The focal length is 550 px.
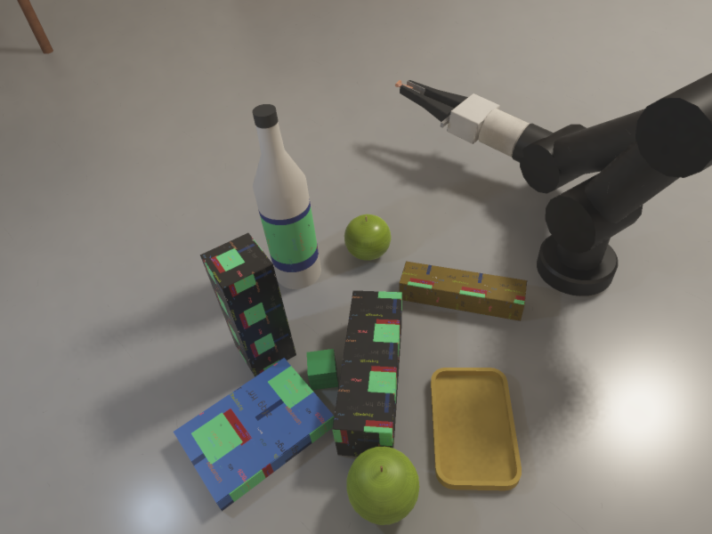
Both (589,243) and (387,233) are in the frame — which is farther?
(387,233)

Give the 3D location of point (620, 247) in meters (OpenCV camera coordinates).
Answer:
(0.433, -0.031, 0.897)

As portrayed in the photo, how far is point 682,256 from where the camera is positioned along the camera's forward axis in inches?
34.44

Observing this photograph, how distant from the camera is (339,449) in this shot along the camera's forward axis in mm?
675

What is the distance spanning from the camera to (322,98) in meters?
1.29

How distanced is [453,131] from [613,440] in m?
0.57

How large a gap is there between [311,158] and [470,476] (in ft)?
2.31

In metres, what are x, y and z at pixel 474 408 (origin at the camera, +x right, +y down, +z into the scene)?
(0.155, 0.184, 0.716)

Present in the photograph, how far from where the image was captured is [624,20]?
1.46 metres

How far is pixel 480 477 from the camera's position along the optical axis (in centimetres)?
65.4

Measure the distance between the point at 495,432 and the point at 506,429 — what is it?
0.050ft

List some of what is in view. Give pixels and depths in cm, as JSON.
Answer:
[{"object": "book", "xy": [254, 432], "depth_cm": 69.0}, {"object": "block", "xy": [322, 369], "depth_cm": 73.1}, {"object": "box", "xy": [250, 302], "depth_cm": 67.3}]

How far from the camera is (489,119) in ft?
3.12

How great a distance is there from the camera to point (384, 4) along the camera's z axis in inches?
64.37

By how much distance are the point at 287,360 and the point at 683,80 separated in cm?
109.7

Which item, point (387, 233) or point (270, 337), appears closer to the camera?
point (270, 337)

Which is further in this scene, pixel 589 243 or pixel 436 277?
pixel 436 277

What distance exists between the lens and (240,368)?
0.79 meters
